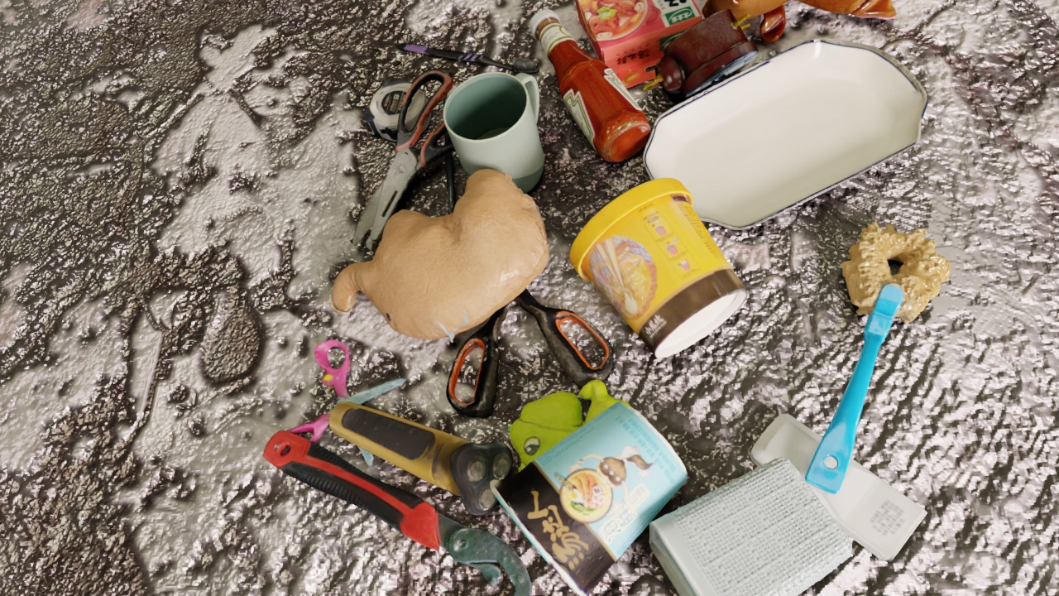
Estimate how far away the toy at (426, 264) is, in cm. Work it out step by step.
Edges: (336, 311), (537, 206)
Actual size across the view ≈ 20.9 cm
Apparent size = √((537 − 336)² + (311 − 206)²) = 227 px
Focal length ≈ 760 px
Distance = focal length × actual size ÷ apparent size = 760 × 20.9 ÷ 227 = 70.0 cm
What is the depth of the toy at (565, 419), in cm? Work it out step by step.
Edges: (512, 445), (602, 381)
Actual size across the view ≈ 9.3 cm
Apparent size = √((602 − 512)² + (445 − 381)²) = 110 px
Distance = focal length × actual size ÷ apparent size = 760 × 9.3 ÷ 110 = 64.3 cm
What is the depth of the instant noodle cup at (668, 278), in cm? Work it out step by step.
Edges: (610, 201), (709, 334)
Actual size across the view ≈ 14.1 cm
Apparent size = √((709 − 610)² + (334 − 201)²) = 166 px
Distance = focal length × actual size ÷ apparent size = 760 × 14.1 ÷ 166 = 64.6 cm
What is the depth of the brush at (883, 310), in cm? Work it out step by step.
Edges: (927, 237), (805, 478)
Actual size across the view ≈ 21.7 cm
Apparent size = √((927 − 805)² + (478 − 237)²) = 270 px
Distance = focal length × actual size ÷ apparent size = 760 × 21.7 ÷ 270 = 61.1 cm
